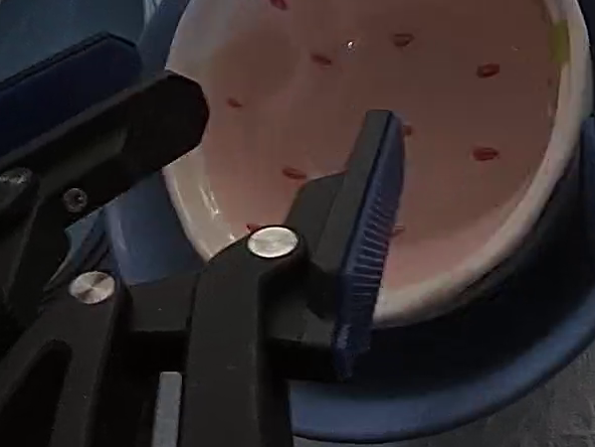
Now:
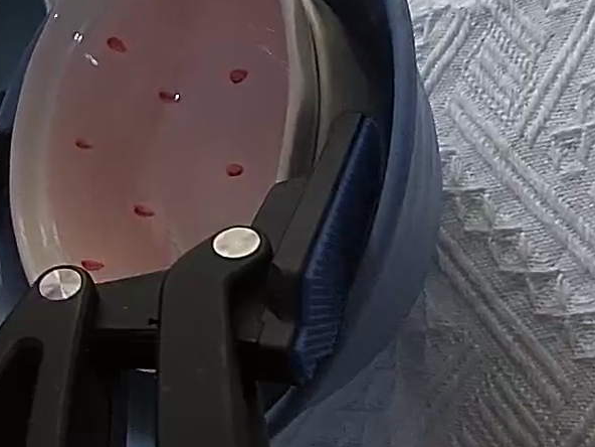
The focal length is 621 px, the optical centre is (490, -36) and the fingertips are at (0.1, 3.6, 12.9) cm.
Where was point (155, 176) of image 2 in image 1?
[305, 138]
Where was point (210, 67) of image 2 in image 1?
[370, 34]
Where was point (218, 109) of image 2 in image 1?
[379, 71]
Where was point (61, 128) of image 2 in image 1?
[216, 86]
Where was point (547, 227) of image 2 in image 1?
out of view
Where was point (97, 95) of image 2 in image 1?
[253, 54]
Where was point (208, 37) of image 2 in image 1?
[381, 1]
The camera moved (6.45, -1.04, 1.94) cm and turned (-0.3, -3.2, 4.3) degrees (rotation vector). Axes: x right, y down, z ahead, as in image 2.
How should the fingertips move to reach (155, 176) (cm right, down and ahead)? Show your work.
In image 1: (305, 138)
Lens distortion: too large to triangulate
Depth: about 16.4 cm
Right of the camera: about -10.4 cm
Down from the camera: about 6.6 cm
Offset = (right, down, depth) - fingertips = (-10.4, 6.6, 16.4) - (0.1, 3.6, 12.9) = (-10.5, 3.0, 3.5) cm
Between the fingers? no
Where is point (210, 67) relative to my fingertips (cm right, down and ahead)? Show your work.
In image 1: (370, 34)
Lens distortion: too large to triangulate
Depth: about 17.4 cm
Right of the camera: about -8.6 cm
Down from the camera: about 3.2 cm
Offset = (right, down, depth) - fingertips = (-8.6, 3.2, 17.4) - (0.1, 3.6, 12.9) = (-8.7, -0.4, 4.5) cm
Between the fingers? no
